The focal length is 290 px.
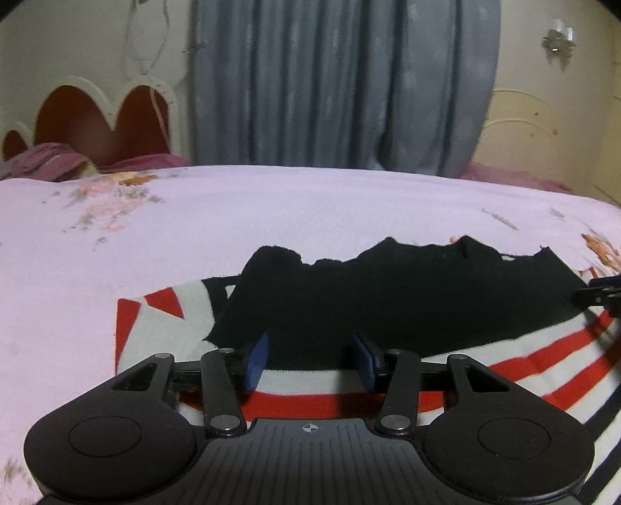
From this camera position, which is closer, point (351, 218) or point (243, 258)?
point (243, 258)

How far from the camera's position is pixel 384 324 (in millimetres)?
168

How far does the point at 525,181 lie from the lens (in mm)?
1433

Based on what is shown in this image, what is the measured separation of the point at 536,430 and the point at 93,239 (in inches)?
12.40

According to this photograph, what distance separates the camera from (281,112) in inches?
47.15

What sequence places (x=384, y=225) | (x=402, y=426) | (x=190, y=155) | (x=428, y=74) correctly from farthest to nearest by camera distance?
(x=190, y=155) > (x=428, y=74) > (x=384, y=225) > (x=402, y=426)

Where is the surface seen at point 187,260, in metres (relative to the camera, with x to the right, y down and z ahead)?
(-0.094, -0.005, 0.205)

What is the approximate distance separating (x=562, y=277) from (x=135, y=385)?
351mm

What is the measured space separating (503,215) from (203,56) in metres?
1.36

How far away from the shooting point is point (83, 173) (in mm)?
953

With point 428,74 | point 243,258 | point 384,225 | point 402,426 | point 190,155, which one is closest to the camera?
point 402,426

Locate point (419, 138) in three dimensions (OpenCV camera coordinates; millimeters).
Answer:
(511, -614, 1226)

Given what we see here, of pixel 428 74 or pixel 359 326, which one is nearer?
pixel 359 326

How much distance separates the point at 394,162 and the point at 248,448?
4.617 feet

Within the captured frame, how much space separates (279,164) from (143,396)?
4.555 ft

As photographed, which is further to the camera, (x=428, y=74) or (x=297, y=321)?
(x=428, y=74)

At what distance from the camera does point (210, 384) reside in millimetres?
78

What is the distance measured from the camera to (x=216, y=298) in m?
0.17

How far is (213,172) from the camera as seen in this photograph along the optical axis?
0.34m

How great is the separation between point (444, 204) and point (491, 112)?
1.64 meters

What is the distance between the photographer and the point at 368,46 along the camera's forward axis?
101.8 centimetres

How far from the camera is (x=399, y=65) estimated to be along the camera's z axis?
3.422 ft

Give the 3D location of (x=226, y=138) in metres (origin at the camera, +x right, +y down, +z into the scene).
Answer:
(-0.407, -0.609, 1.239)
